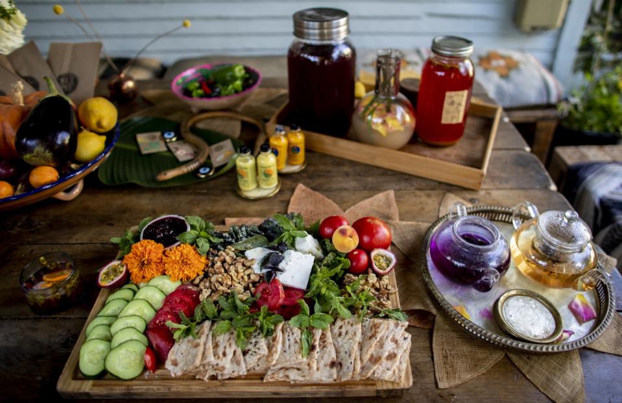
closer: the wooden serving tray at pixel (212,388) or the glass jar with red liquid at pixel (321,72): wooden serving tray
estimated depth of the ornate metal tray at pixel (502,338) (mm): 781
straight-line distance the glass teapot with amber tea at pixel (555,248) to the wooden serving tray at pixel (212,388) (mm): 546
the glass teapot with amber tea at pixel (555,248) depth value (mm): 840
